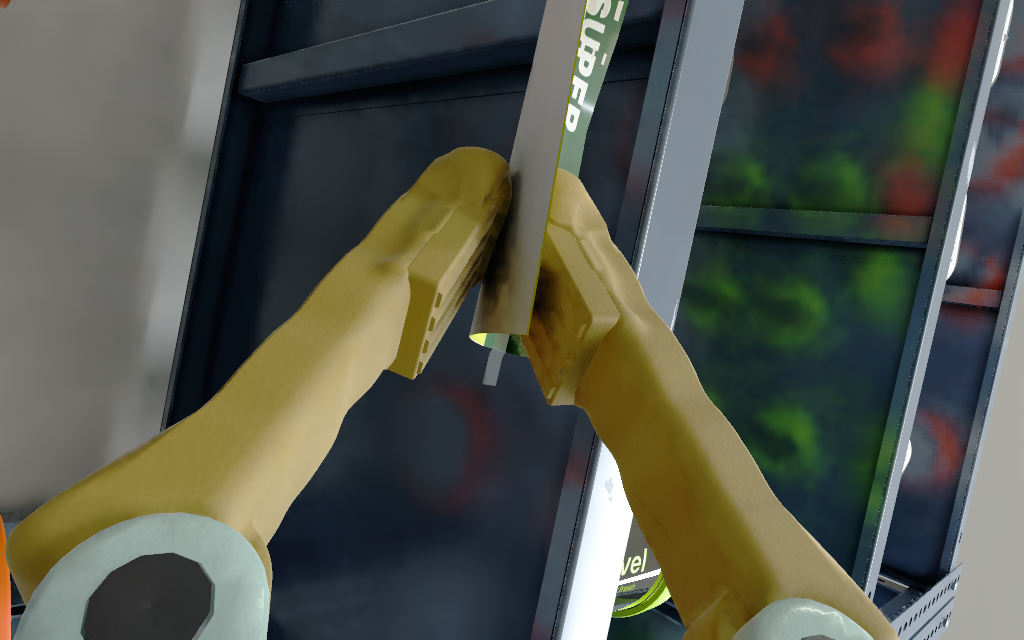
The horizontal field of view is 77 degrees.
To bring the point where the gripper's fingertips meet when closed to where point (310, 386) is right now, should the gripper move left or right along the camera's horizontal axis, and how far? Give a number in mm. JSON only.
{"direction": "left", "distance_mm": 21}

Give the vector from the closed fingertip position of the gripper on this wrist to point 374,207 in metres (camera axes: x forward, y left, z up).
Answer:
(0.245, 0.078, 0.045)

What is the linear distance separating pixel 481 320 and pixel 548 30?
57 mm

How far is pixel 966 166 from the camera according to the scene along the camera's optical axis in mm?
506

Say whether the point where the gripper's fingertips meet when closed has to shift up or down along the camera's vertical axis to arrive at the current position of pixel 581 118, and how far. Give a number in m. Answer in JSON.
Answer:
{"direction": "up", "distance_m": 0.034}

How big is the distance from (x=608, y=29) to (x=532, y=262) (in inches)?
3.91

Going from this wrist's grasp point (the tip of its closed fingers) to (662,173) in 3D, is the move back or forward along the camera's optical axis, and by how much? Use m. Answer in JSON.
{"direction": "forward", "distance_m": 0.081}

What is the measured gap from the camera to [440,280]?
3.76 inches

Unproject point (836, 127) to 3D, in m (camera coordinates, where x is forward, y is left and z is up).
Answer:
(0.594, -0.299, 0.177)

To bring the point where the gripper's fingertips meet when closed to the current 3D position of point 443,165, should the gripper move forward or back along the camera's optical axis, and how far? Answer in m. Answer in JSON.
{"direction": "back", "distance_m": 0.018}

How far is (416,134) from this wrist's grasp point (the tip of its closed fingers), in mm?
244

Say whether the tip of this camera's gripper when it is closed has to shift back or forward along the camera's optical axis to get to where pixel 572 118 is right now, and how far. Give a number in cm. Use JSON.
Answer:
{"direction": "forward", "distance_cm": 4.0}

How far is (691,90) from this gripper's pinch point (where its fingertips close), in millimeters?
120

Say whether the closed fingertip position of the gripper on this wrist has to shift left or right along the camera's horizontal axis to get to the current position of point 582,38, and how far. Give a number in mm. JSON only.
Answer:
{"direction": "right", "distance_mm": 21}

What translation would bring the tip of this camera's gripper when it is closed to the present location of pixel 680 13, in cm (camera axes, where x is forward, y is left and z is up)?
(8.1, -5.9, 8.1)

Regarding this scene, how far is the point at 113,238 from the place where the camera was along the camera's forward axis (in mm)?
512

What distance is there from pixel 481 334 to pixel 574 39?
2.63 inches

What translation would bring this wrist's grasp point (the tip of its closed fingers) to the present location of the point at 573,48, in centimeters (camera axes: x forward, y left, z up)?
(-2.3, -1.3, 2.5)

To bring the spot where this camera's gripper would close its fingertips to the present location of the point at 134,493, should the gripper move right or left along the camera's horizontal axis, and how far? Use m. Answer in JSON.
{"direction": "left", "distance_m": 0.033}

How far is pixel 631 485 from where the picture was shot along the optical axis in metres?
0.097
